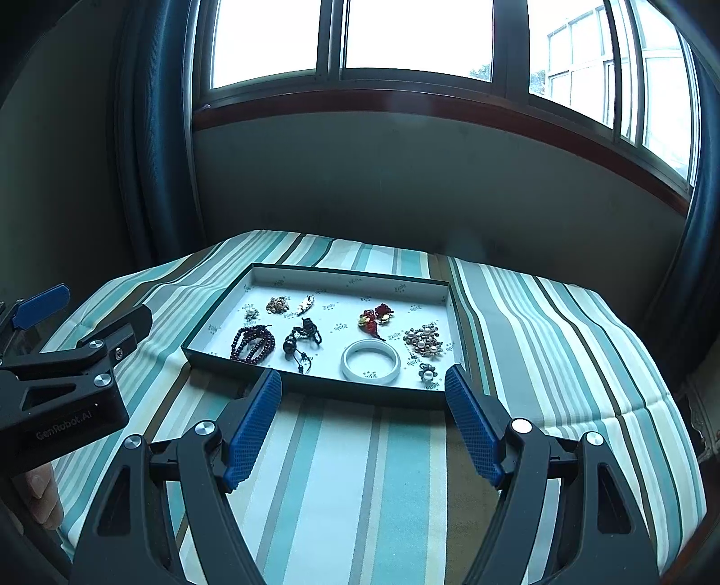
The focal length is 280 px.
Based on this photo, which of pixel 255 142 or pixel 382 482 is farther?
pixel 255 142

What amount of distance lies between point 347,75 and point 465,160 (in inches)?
19.30

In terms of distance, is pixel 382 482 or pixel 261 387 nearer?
pixel 261 387

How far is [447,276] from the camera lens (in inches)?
21.36

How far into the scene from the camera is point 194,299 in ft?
1.35

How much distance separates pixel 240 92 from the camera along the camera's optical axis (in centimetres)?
71.4

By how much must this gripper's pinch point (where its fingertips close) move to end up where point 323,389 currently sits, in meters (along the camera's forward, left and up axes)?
(0.143, 0.042, -0.053)

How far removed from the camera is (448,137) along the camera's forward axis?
0.65 meters

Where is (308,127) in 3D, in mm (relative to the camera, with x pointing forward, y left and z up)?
(703, 164, 530)

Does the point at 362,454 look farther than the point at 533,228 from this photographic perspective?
No

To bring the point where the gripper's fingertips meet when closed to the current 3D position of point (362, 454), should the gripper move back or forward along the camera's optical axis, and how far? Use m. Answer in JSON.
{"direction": "forward", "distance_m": 0.102}

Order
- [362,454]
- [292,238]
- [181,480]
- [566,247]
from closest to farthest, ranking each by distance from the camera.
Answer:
[181,480] < [362,454] < [292,238] < [566,247]

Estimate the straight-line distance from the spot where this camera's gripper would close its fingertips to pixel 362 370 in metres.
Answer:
0.19

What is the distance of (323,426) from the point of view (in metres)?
0.25

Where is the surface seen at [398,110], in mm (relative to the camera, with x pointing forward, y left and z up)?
(635, -99, 537)

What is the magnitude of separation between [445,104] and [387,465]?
32.24 inches

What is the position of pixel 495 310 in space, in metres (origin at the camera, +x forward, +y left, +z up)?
(0.444, -0.232, -0.014)

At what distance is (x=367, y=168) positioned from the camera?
2.470 feet

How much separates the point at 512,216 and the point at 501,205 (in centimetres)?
5.2

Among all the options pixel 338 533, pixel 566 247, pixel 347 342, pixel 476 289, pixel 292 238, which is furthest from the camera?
pixel 566 247

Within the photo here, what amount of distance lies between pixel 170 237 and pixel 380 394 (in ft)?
2.94

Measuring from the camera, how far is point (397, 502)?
0.19m

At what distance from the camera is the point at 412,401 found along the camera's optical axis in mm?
266

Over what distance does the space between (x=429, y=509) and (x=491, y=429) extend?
7.00 inches

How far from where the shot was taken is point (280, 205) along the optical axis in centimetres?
86.8

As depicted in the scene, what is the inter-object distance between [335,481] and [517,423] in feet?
0.64

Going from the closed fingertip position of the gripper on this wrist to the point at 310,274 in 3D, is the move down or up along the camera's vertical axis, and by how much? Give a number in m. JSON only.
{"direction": "up", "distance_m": 0.081}
